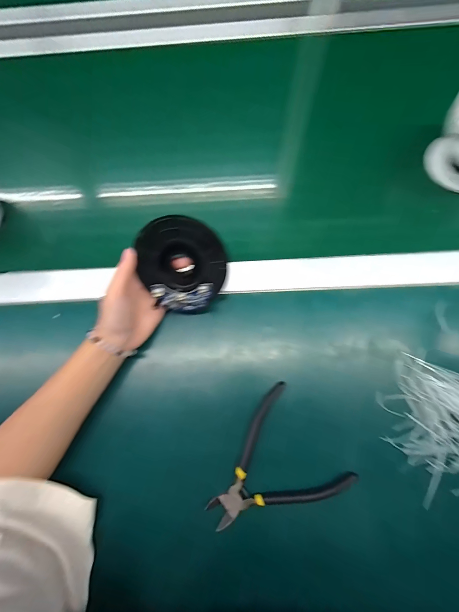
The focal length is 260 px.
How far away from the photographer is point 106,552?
260mm

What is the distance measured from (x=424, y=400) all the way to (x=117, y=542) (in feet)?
1.178

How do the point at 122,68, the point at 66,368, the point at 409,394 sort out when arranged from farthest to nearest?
the point at 122,68, the point at 409,394, the point at 66,368

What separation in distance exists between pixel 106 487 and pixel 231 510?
0.136 m

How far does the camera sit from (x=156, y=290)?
0.923 feet

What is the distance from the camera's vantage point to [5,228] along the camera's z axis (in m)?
0.373

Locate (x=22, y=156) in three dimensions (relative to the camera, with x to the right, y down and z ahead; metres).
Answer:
(-0.477, -0.345, 0.598)

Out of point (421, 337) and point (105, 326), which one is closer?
point (105, 326)

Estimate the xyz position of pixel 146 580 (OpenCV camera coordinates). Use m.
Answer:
(-0.085, 0.278, 0.263)

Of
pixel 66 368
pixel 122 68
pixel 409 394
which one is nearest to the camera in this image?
pixel 66 368

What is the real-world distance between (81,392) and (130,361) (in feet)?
0.185

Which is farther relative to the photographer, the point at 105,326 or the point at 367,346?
the point at 367,346

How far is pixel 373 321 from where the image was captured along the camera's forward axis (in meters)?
0.310

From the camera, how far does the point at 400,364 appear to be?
297 millimetres

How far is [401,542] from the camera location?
25.8 centimetres

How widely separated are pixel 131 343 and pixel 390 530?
32.9 cm

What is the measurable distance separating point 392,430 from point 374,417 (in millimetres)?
21

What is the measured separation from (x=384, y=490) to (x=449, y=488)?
0.065 m

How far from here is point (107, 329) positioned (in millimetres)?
262

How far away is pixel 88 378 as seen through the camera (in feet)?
0.877

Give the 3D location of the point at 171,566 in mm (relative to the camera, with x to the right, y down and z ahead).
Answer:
(-61, 276, 274)

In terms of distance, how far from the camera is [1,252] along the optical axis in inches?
15.96
